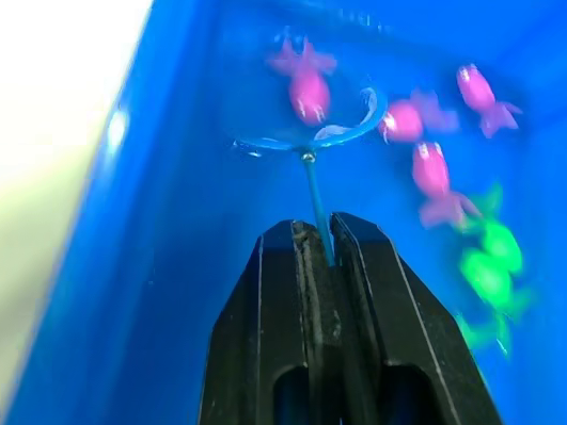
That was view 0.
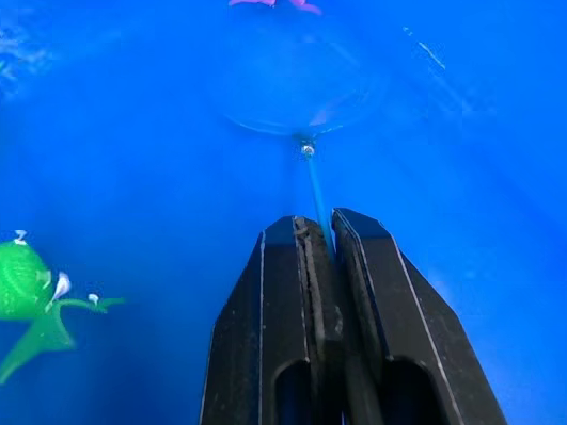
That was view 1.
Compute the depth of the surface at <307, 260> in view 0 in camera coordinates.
approx. 3.0 inches
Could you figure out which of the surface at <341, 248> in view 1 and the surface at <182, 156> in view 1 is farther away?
the surface at <182, 156> in view 1
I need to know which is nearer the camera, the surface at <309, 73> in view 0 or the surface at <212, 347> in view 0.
the surface at <212, 347> in view 0
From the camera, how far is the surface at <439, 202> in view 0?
approx. 7.3 inches
